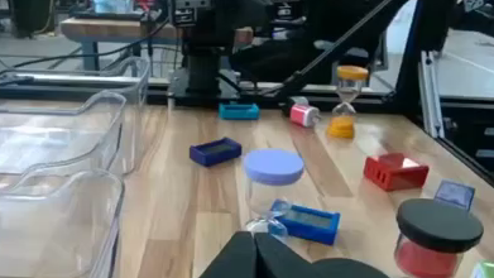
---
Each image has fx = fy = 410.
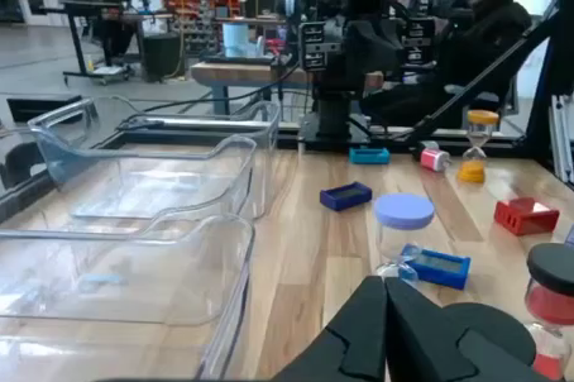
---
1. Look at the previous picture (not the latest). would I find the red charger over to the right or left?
Right
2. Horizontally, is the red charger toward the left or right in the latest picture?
Right
